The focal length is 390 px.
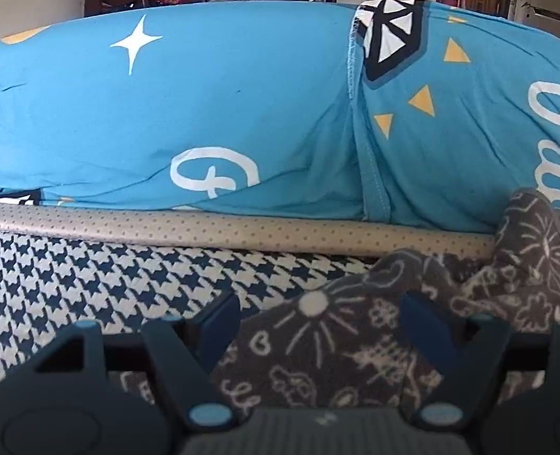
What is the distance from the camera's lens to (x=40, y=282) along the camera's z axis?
0.272 m

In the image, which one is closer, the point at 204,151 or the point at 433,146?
the point at 433,146

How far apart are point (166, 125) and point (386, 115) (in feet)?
0.570

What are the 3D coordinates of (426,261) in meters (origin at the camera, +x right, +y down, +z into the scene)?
(0.083, 0.020, 0.211)

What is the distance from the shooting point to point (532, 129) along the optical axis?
25.3 cm

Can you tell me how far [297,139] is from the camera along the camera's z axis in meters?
0.286

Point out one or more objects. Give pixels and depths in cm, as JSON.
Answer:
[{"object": "houndstooth seat", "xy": [27, 307], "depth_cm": 25.2}, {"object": "long blue printed cushion", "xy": [212, 107], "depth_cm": 29.2}]

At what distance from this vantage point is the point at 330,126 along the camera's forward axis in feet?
0.913

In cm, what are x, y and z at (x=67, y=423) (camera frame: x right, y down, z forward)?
(-3.8, 3.5, 5.5)

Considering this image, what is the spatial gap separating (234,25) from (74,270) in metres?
0.230

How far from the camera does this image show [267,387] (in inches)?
7.41

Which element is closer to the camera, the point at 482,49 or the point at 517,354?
the point at 517,354

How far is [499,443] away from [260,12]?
30.8 cm

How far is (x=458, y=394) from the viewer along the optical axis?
0.062 m

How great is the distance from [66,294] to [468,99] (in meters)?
0.337

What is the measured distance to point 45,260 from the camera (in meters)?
0.292

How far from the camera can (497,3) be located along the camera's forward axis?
9.990 feet

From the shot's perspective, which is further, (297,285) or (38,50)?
(38,50)
